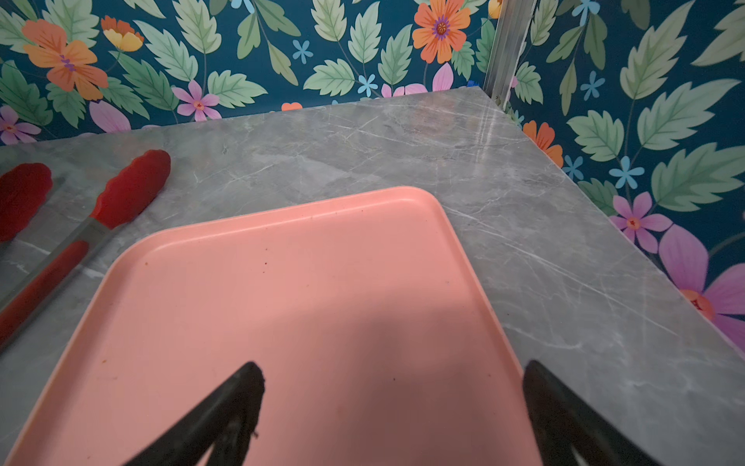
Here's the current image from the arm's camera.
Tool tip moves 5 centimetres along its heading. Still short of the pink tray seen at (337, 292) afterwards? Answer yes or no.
yes
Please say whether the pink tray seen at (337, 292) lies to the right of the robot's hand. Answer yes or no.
no
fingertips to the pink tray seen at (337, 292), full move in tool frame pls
left: 3.7 centimetres, down: 4.1 centimetres, forward: 9.1 centimetres
